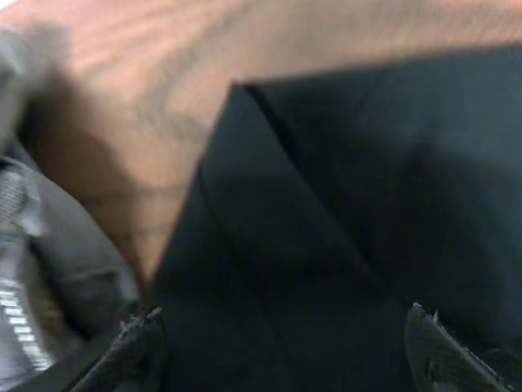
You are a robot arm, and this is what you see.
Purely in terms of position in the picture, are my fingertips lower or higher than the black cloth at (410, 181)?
lower
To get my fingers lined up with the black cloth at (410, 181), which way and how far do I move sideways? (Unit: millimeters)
43 mm to the right
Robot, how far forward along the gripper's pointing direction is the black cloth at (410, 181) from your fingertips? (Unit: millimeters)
41 mm
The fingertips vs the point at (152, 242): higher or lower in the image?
lower
